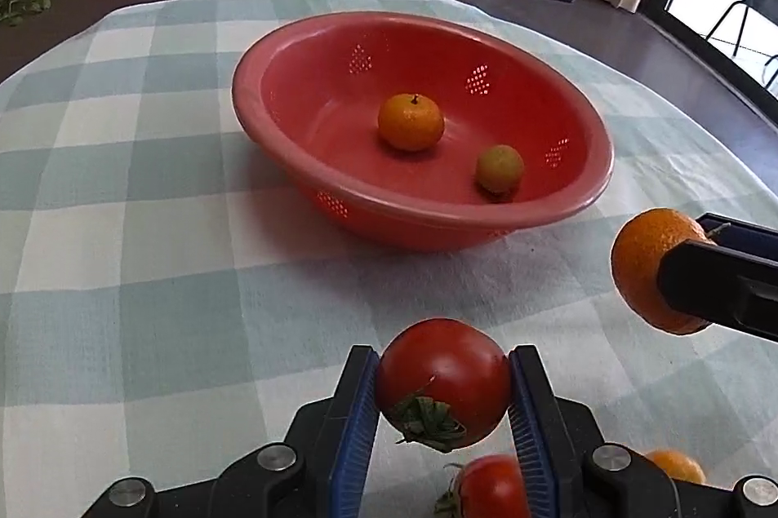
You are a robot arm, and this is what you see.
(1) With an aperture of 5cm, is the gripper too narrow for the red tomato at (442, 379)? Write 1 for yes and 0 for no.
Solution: 0
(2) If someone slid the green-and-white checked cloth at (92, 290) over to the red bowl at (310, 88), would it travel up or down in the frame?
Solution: Up.
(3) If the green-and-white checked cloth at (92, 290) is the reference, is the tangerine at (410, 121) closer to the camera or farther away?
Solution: Farther.
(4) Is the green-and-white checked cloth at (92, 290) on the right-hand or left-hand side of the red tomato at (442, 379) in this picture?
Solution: Left.
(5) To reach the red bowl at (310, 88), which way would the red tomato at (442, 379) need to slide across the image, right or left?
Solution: Left.
